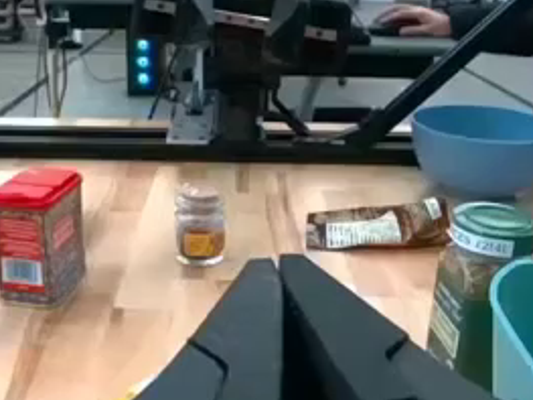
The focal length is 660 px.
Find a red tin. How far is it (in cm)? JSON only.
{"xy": [35, 236], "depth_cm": 44.3}
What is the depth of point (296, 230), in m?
0.589
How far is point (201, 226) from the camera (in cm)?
51.3
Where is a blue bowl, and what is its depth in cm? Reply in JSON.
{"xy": [489, 147], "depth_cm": 61.8}
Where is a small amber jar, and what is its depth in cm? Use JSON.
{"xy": [197, 226], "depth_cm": 51.4}
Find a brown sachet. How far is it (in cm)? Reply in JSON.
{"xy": [382, 226], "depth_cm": 56.2}
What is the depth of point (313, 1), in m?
0.567
